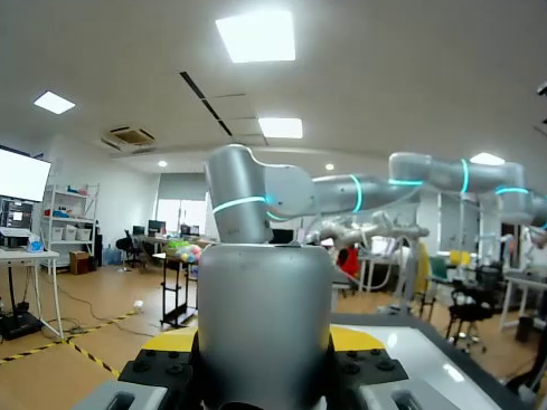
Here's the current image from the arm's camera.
For the point at (408, 238) versus the point at (92, 191), the deeper object is the point at (92, 191).
Relative to the camera, the point at (456, 227) sits at a depth of 4.32 metres.
From the point at (200, 87) to the point at (456, 227) it is 5.75 metres.
The distance from the camera to the point at (144, 275) is 4.00 metres.
In this photo, of the point at (90, 198) and the point at (86, 315), the one closer to the camera is the point at (86, 315).
The point at (200, 87) has a depth from the camera of 2.42 metres.
The estimated distance from the point at (144, 275) to the point at (92, 191) is 2.13 metres.
